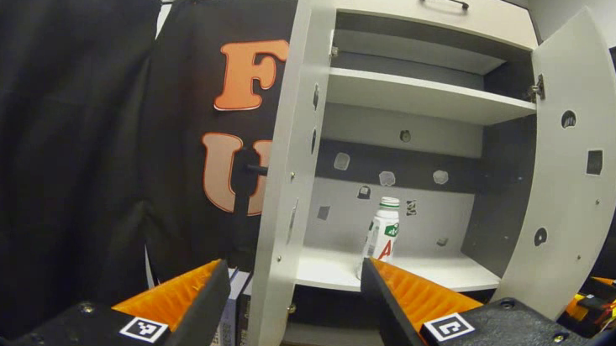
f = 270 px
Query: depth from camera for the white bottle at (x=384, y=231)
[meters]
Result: 0.468
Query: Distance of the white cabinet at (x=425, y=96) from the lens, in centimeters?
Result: 50.3
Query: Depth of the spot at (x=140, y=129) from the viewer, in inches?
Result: 30.1
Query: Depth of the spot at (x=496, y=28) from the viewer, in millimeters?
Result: 404
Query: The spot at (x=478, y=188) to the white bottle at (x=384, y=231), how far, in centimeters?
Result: 40.2
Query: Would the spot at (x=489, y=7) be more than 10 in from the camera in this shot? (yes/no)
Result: yes
